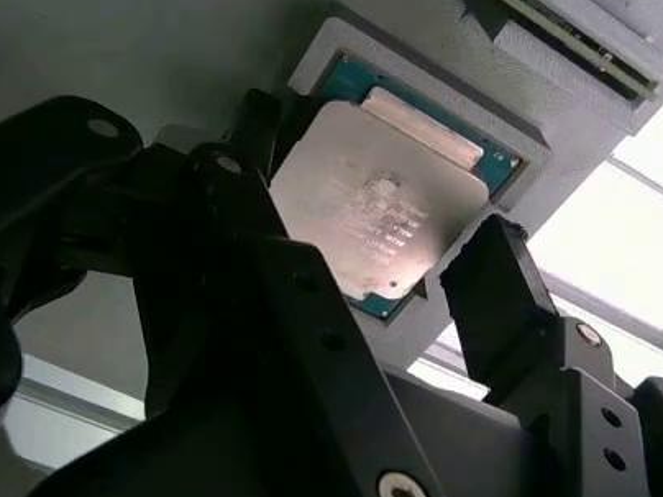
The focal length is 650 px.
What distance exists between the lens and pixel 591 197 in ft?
0.549

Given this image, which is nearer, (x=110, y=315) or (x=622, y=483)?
(x=622, y=483)

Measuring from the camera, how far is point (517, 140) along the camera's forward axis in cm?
13.9

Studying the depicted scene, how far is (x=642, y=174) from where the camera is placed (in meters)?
0.164

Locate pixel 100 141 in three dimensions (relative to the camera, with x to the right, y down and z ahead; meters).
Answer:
(-0.035, -0.016, 0.098)

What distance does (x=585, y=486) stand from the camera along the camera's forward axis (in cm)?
7.6

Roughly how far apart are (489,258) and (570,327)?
2.7 cm

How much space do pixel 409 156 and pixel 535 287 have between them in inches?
1.48

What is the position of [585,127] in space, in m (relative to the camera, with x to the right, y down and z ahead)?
(0.059, -0.028, 0.148)

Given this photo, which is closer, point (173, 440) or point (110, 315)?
point (173, 440)

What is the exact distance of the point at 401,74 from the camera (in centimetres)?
13.2

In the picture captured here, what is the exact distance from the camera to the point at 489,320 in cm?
13.0

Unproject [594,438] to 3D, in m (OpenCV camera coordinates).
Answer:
(0.034, 0.025, 0.085)

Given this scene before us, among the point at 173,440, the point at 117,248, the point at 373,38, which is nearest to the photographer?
the point at 173,440

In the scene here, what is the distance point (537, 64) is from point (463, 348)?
0.058m

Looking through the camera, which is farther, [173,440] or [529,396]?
[529,396]

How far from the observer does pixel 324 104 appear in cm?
13.2

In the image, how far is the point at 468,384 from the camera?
20.7cm

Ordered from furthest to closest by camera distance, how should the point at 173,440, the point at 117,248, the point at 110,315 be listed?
1. the point at 110,315
2. the point at 117,248
3. the point at 173,440

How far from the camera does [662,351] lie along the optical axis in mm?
198

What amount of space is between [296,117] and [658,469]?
9.4 cm

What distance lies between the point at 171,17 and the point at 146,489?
10.5 centimetres
